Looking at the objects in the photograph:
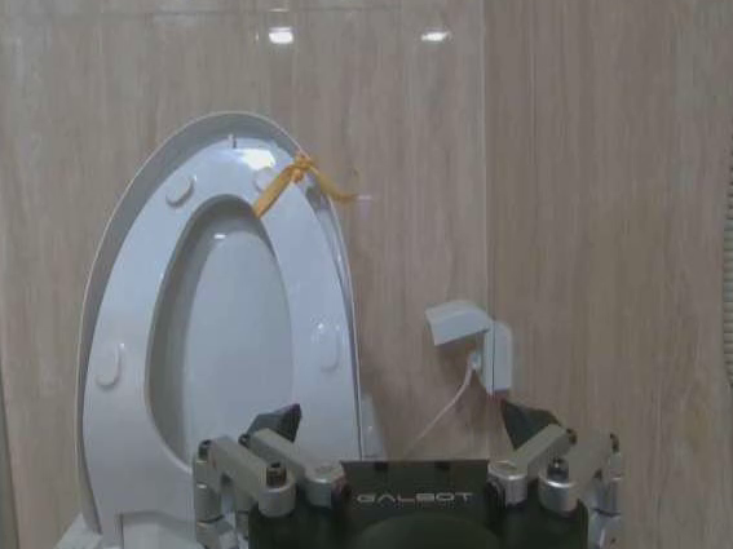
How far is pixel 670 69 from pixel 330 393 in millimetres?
462

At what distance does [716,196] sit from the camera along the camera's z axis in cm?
33.1

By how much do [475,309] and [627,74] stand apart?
0.456 metres

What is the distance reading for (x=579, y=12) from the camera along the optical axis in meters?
0.535

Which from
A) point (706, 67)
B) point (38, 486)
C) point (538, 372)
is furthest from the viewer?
point (38, 486)

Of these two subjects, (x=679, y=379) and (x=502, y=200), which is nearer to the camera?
(x=679, y=379)

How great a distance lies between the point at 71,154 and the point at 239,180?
51.4cm

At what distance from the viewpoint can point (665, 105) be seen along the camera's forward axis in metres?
0.387

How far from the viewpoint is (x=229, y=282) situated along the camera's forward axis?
2.085 ft

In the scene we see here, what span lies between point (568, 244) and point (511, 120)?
0.876 ft

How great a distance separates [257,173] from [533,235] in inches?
17.42

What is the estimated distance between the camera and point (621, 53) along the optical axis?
1.484ft

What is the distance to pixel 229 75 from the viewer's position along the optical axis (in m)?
0.879

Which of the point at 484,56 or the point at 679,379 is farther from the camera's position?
the point at 484,56

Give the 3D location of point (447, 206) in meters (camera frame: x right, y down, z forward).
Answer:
(0.180, -0.115, 0.926)

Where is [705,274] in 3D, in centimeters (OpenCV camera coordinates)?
(28.7, 0.0, 34.2)

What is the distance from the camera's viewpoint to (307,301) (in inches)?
23.37

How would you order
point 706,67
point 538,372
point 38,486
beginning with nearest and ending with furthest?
point 706,67 < point 538,372 < point 38,486

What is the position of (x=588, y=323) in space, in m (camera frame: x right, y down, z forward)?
(0.283, 0.046, 0.521)

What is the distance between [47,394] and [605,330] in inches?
42.58

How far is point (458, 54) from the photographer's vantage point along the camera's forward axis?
90.0cm

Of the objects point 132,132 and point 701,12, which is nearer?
point 701,12

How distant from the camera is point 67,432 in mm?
923
